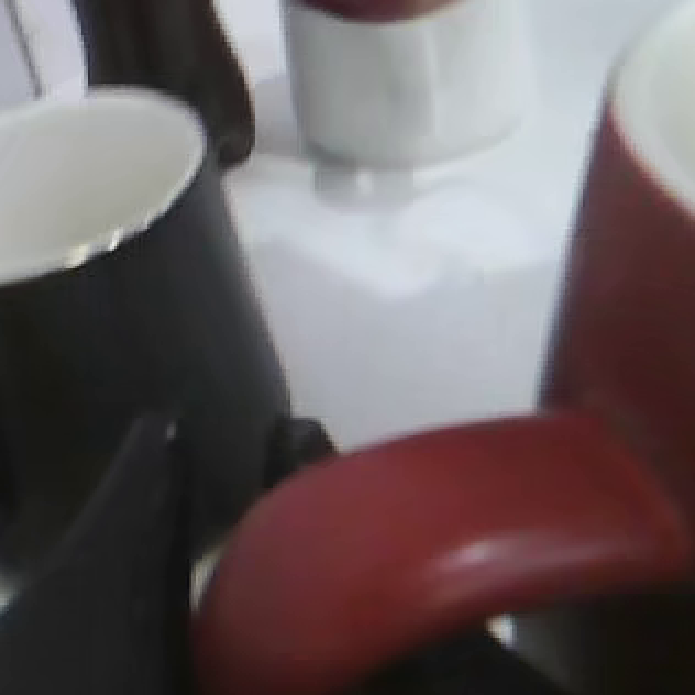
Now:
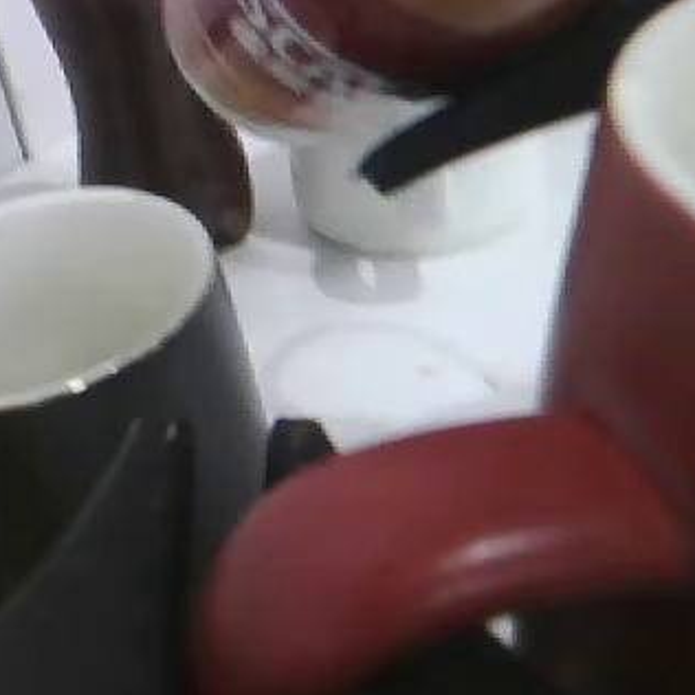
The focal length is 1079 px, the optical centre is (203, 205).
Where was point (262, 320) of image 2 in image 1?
[265, 228]
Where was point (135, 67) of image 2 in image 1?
out of view
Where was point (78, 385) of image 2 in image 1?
[83, 263]
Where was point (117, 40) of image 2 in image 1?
out of view
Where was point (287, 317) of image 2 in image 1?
[288, 225]
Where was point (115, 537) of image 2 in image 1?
on the gripper
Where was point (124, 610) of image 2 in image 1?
on the gripper
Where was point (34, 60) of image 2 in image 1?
out of view
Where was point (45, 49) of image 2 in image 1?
out of view
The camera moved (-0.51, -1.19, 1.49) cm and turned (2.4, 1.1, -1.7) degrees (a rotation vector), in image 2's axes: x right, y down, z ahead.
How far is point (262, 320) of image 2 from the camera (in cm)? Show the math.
In image 1: (265, 228)
Lens distortion: small
Without the rotation = (265, 228) rotated by (-2.4, -1.1, 1.7) degrees = (243, 275)
Disparity in y = 275 - 320 = -45 px
Pixels from centre = 275 - 205 = 70 px
Depth = (focal length * move down - pixels from centre * move ahead) / disparity = (1079 * (-1.19) - 70 * 1.49) / (-45) = (-1284.01 - 104.3) / (-45) = -1388.31 / (-45) = 30.9 cm
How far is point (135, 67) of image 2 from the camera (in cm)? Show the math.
In image 1: out of view, so can't triangulate
Estimated depth: about 29.8 cm
